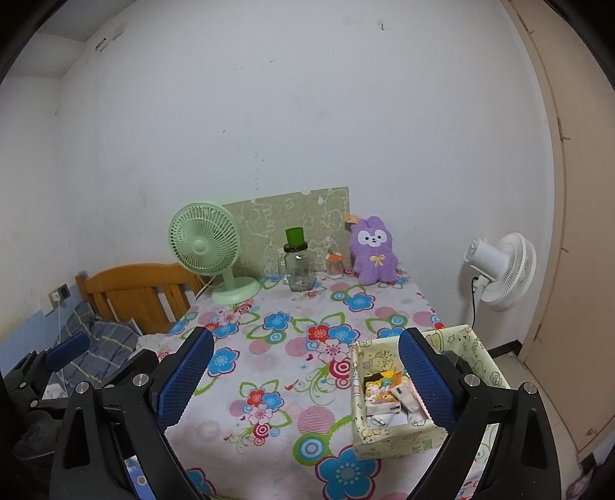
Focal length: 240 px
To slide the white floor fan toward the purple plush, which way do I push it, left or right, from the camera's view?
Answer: left
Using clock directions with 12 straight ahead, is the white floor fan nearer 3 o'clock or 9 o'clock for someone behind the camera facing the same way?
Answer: 3 o'clock
